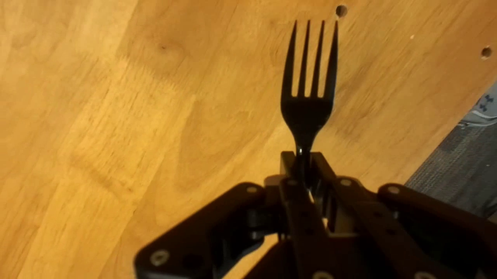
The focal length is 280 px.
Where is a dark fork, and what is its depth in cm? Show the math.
Pixel: (306, 111)
Endpoints: (281, 97), (333, 103)
Size in pixels = √((333 - 281)² + (103 - 97)²) = 52 px
Physical size ≈ 2.8 cm
Depth = focal length × physical size / size in pixels = 280 × 2.8 / 52 = 15.1 cm
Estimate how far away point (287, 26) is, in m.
0.235
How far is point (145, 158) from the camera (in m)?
0.272
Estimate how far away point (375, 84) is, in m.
0.252
